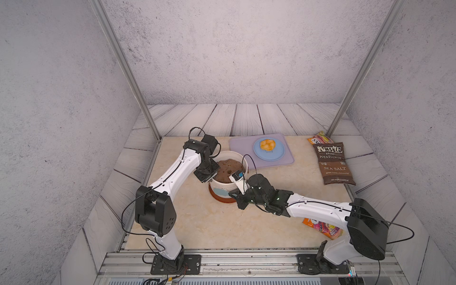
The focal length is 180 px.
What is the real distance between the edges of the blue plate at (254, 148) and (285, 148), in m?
0.199
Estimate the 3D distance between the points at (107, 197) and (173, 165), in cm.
45.0
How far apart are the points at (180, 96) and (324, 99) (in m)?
0.843
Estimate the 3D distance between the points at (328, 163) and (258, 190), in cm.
65.1
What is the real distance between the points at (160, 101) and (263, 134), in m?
0.697
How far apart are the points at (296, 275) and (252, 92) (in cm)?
89.9
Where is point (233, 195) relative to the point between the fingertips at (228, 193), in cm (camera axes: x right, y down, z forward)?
2.2, 0.4, -1.1
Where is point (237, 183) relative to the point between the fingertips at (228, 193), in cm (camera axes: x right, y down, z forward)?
3.6, -6.1, -8.2
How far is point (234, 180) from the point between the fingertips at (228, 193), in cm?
11.3
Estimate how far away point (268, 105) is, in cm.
108.4
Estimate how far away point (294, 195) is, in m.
0.589
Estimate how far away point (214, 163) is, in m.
0.776
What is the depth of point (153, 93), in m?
1.020
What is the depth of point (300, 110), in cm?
111.4
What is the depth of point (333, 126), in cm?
117.2
